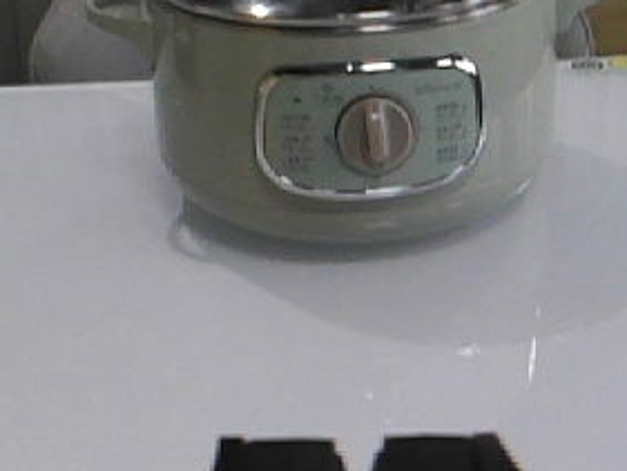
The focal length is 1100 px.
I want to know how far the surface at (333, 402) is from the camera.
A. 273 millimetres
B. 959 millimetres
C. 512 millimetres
C
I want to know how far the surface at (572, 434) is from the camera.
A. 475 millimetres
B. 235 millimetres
A
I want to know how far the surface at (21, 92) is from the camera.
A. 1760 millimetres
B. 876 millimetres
B
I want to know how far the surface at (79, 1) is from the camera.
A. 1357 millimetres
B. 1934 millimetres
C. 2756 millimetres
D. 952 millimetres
D
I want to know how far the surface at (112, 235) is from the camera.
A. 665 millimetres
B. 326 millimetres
A
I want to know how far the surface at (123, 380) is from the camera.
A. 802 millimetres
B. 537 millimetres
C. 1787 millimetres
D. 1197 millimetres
B
